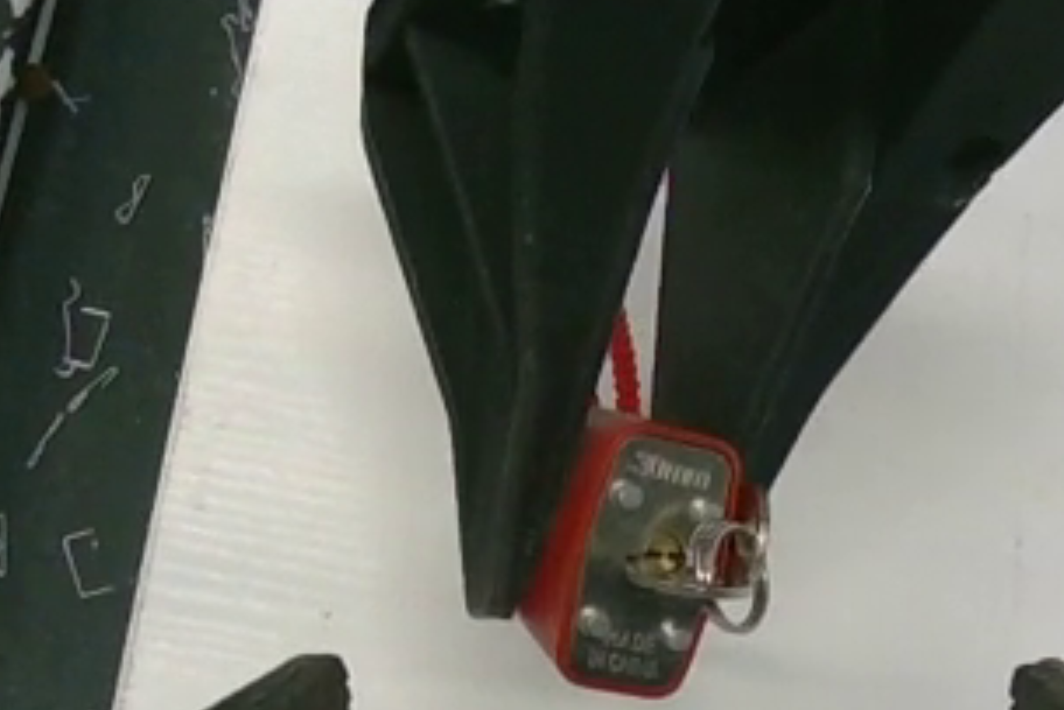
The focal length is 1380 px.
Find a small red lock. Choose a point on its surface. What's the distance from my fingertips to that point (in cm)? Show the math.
Where the fingertips would meet: pixel (674, 697), depth ≈ 14.9 cm
Small red lock: pixel (649, 484), depth ≈ 16.6 cm
Ahead = object depth - fingertip depth = 16.6 - 14.9 = 1.7 cm
Right of the fingertips ≈ -0.3 cm
Down from the fingertips ≈ -2.4 cm
Distance = sqrt(ahead^2 + right^2 + down^2) = sqrt(1.7^2 + (-0.3)^2 + (-2.4)^2) = 3.0 cm
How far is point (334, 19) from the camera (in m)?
0.300
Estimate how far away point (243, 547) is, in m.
0.266
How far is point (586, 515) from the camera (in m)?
0.165
